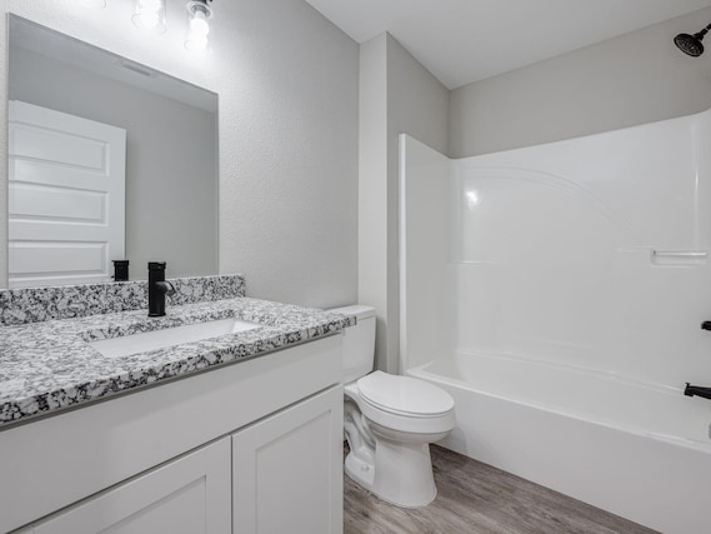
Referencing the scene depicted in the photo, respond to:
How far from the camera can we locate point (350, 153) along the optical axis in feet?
7.01

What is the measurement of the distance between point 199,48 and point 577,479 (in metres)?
2.51

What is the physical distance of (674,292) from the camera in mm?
1923

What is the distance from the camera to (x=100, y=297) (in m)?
1.10

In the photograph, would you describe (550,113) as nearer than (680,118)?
No

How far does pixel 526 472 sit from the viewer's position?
1.76m

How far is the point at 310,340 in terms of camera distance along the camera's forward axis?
1.01m

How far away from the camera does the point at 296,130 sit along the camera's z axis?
5.81ft

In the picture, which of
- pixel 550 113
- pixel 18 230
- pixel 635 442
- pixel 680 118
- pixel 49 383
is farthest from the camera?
pixel 550 113

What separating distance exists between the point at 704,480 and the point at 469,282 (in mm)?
1552

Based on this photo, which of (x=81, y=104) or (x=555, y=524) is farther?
(x=555, y=524)

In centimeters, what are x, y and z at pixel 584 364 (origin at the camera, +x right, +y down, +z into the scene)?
(144, 61, 217)

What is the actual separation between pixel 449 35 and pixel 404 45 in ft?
0.92

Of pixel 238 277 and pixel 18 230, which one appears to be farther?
pixel 238 277

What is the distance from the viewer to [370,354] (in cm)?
206

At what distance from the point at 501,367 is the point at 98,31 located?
2.72 m

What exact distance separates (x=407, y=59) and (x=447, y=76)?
19.5 inches

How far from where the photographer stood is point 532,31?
2.08m

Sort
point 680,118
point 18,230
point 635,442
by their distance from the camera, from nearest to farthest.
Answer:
point 18,230
point 635,442
point 680,118

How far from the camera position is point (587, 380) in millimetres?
2130

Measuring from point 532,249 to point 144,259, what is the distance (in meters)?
2.31

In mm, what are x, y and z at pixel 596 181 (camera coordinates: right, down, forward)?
(1525, -539, 2177)

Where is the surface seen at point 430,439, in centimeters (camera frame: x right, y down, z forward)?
(33, 76, 151)
